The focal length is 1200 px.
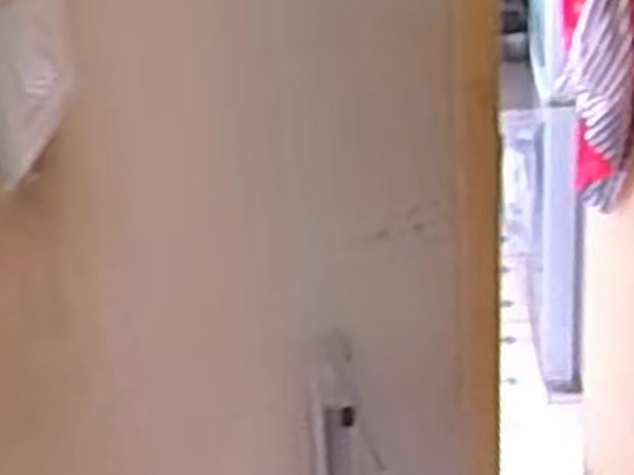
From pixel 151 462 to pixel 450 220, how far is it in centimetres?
43.8

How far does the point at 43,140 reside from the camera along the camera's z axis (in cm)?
50.1

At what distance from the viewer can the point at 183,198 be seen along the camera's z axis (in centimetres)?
131.0

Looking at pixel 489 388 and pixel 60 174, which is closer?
pixel 60 174

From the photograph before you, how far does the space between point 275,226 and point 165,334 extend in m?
0.177

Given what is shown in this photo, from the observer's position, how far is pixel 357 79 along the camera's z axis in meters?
1.260

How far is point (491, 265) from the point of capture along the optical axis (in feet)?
4.782

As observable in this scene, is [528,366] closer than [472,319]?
No

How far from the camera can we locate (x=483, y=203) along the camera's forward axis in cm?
142.4

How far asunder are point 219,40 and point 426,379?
0.462 meters

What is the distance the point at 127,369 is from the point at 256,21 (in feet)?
1.377

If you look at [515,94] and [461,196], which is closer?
[461,196]

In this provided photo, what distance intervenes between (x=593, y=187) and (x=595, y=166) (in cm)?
7.4

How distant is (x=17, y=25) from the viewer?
474 millimetres

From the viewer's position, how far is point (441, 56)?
4.063 feet

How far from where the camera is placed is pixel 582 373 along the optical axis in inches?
92.72

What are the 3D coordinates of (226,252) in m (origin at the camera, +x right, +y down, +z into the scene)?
(-0.101, 0.016, 1.336)

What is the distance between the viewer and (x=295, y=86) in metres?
1.268

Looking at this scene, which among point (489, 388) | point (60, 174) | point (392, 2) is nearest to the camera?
point (60, 174)

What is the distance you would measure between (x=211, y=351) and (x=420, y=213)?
285 mm

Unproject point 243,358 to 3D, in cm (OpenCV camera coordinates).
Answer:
(-8.4, 13.8, 137.7)

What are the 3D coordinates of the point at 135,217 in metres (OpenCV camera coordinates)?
(-0.198, -0.023, 1.302)

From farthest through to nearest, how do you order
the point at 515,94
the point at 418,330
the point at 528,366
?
the point at 515,94 → the point at 528,366 → the point at 418,330
